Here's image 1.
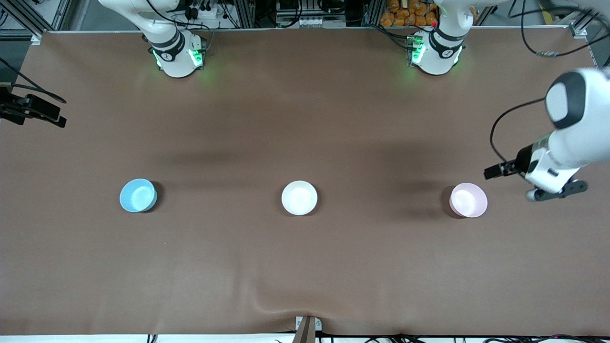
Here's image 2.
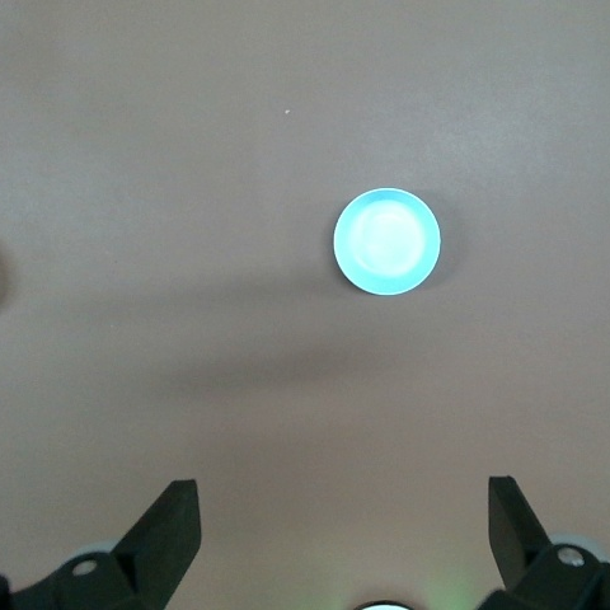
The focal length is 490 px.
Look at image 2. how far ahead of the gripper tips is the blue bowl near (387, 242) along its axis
43.9 cm
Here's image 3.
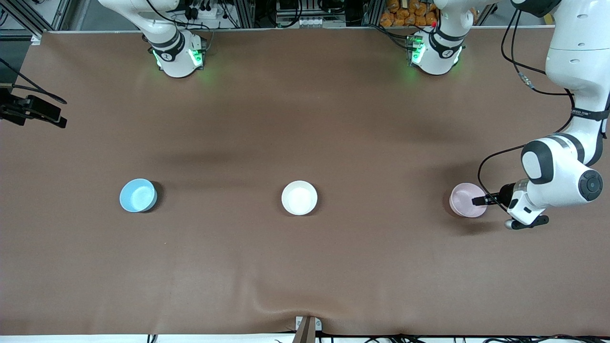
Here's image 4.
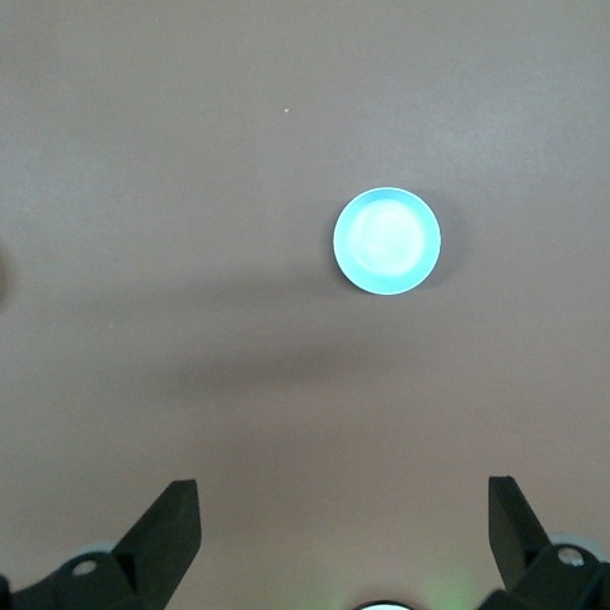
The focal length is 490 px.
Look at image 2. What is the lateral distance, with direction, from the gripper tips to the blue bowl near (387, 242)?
2.7 cm right
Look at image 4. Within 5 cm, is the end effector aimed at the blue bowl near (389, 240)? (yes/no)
no
